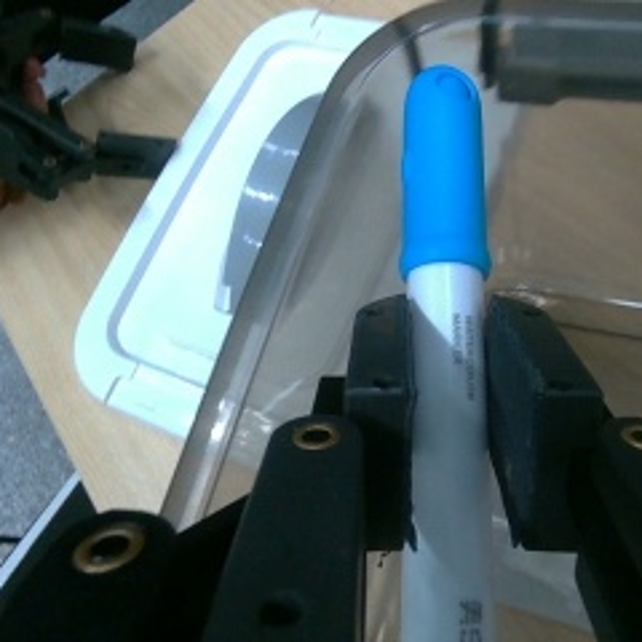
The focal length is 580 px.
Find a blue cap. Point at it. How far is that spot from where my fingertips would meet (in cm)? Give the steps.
Where the fingertips would meet: pixel (435, 354), depth ≈ 11.2 cm
Blue cap: pixel (442, 172), depth ≈ 11.8 cm
Ahead = object depth - fingertip depth = 11.8 - 11.2 = 0.6 cm
Right of the fingertips ≈ 0.2 cm
Down from the fingertips ≈ -3.6 cm
Total distance = √(ahead² + right² + down²) = √(0.6² + 0.2² + (-3.6)²) = 3.7 cm
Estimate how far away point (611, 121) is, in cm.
27.4
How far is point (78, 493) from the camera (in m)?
0.31
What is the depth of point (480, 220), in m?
0.12
